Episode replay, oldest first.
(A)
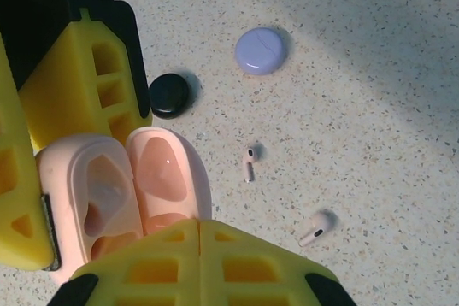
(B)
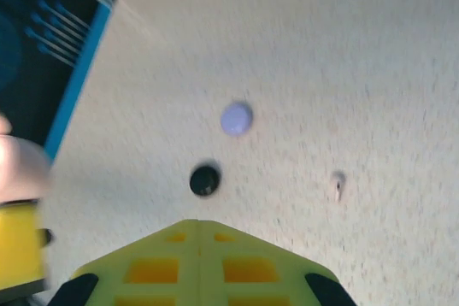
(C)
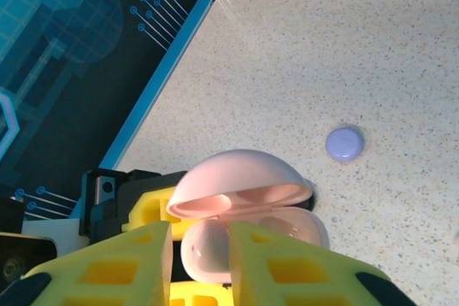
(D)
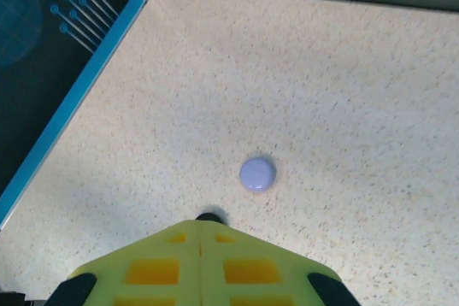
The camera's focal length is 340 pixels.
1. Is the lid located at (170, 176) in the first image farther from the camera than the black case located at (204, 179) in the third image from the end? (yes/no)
no
